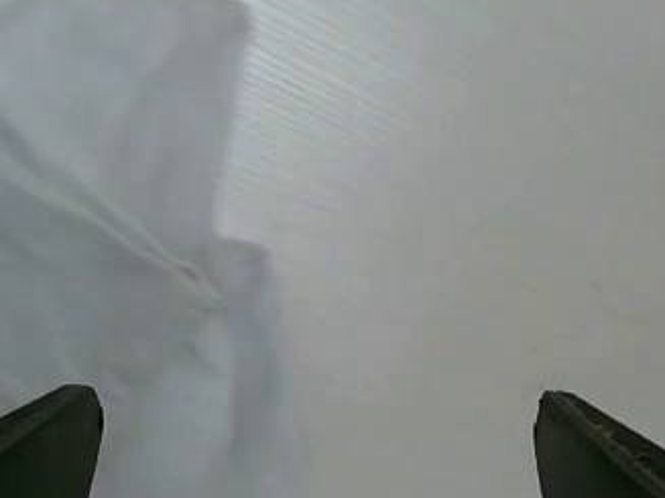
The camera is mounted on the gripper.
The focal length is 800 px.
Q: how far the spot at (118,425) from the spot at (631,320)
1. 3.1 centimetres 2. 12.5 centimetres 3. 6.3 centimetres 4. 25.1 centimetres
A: 4. 25.1 centimetres
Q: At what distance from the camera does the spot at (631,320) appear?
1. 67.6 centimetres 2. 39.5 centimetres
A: 2. 39.5 centimetres
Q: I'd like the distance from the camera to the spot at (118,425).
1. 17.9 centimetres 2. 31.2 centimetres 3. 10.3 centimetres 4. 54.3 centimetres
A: 2. 31.2 centimetres
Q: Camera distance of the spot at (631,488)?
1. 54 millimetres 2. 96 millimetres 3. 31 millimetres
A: 2. 96 millimetres
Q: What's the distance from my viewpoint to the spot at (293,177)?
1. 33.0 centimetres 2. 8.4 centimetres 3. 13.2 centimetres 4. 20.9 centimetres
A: 1. 33.0 centimetres
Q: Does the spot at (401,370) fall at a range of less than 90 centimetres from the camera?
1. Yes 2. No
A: 1. Yes
